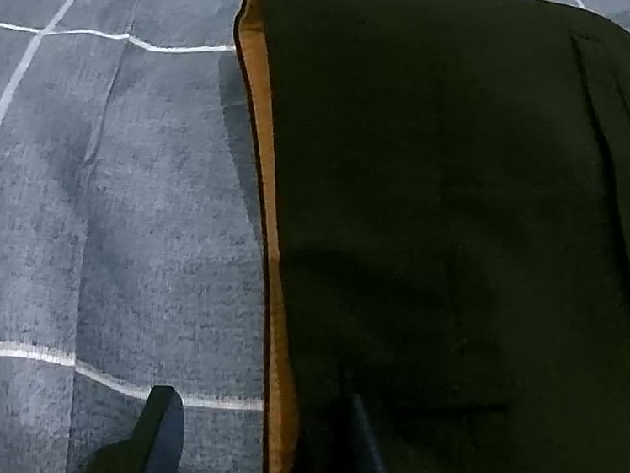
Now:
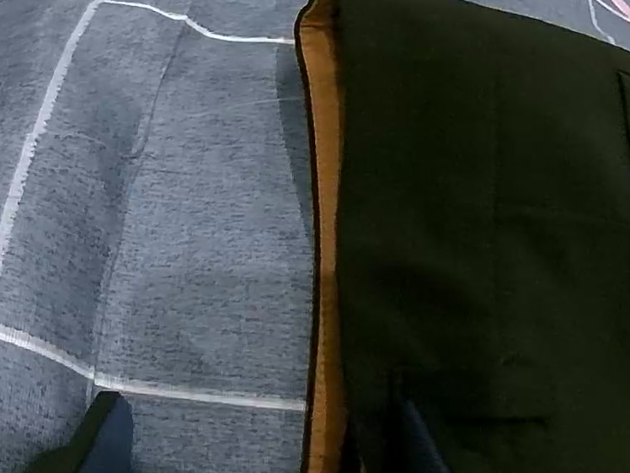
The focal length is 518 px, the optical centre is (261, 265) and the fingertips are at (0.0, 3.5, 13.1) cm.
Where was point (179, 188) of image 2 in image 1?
[131, 196]
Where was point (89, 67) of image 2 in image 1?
[36, 92]
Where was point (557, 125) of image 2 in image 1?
[503, 97]
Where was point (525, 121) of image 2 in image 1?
[468, 97]
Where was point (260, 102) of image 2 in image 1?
[205, 110]
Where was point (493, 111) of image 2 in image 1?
[433, 93]
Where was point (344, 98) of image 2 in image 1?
[274, 99]
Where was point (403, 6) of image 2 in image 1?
out of view
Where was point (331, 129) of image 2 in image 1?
[268, 131]
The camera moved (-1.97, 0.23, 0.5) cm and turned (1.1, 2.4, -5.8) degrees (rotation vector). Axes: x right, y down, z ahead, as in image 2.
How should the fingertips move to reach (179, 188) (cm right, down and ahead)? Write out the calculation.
Same point in image 1: (131, 196)
Lens distortion: small
With the camera's turn undone = (131, 196) rotated by (-1.1, -2.4, 5.8) degrees = (115, 191)
Shift in x = 115 - 179 = -64 px
Pixels from centre = 115 - 261 = -146 px
Depth = (focal length * move right - pixels from centre * move ahead) / shift = (518 * (-1.97) - (-146) * 0.5) / (-64) = (-1020.46 - (-73)) / (-64) = -947.46 / (-64) = 14.8 cm
Right of the camera = (x - centre x) * depth / focal length = (179 - 261) * 14.8 / 518 = -2.3 cm
Down from the camera = (y - centre y) * depth / focal length = (188 - 265) * 14.8 / 518 = -2.2 cm
Offset = (right, down, depth) - fingertips = (-2.3, -2.2, 14.8) - (0.0, 3.5, 13.1) = (-2.3, -5.7, 1.7) cm
Between the fingers? no
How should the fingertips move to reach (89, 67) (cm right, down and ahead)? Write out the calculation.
Same point in image 1: (36, 92)
Lens distortion: too large to triangulate
Depth by eye ~ 15.2 cm
Right of the camera ~ -5.5 cm
Down from the camera ~ -6.4 cm
Offset = (right, down, depth) - fingertips = (-5.5, -6.4, 15.2) - (0.0, 3.5, 13.1) = (-5.5, -9.9, 2.1) cm
Between the fingers? no
